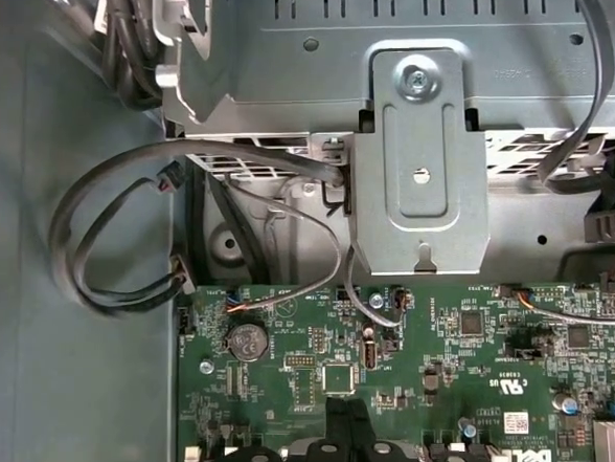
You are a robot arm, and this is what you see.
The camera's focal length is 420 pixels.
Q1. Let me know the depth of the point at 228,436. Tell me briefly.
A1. Measured from the camera, the point at 228,436 is 225 mm away.

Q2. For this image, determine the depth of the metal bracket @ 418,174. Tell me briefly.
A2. Relative to the camera, the metal bracket @ 418,174 sits at a depth of 150 mm.

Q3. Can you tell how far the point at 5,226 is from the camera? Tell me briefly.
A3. The point at 5,226 is at a depth of 110 mm.

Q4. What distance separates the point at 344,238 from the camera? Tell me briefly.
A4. The z-distance from the camera to the point at 344,238 is 245 mm.

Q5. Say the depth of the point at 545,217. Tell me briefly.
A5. In camera coordinates, the point at 545,217 has a depth of 242 mm.

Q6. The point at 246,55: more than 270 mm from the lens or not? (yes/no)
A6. no

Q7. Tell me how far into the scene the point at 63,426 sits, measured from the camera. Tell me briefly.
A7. From the lens, the point at 63,426 is about 132 mm away.

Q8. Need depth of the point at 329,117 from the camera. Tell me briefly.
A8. The camera is separated from the point at 329,117 by 155 mm.

